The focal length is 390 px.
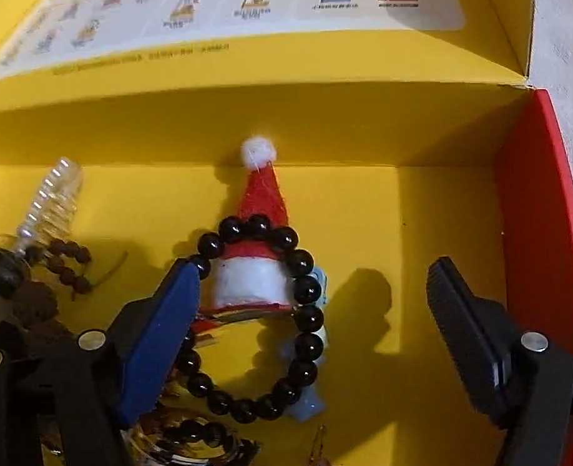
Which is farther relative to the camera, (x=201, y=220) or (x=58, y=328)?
(x=201, y=220)

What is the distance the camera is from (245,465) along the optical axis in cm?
11.0

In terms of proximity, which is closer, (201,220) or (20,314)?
(20,314)

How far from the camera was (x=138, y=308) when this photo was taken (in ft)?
0.291

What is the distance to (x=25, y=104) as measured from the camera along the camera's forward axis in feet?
0.496

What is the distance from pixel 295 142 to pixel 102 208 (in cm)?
10.5

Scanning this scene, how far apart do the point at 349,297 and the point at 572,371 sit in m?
0.090

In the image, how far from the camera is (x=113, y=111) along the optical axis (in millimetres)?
147

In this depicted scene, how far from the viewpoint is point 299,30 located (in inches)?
5.16

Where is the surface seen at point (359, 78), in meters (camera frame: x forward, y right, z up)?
(0.116, 0.024, 0.049)

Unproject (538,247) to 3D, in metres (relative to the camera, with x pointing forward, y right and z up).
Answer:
(0.105, 0.080, -0.008)

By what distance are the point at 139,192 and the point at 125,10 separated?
98mm

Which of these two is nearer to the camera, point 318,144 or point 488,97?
point 488,97

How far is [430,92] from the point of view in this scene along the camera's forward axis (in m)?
0.115

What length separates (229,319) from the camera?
0.140 metres

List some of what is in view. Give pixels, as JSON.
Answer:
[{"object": "black bead bracelet", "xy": [258, 320]}]

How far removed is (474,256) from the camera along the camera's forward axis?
13.8 centimetres

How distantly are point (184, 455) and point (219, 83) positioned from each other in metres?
0.124
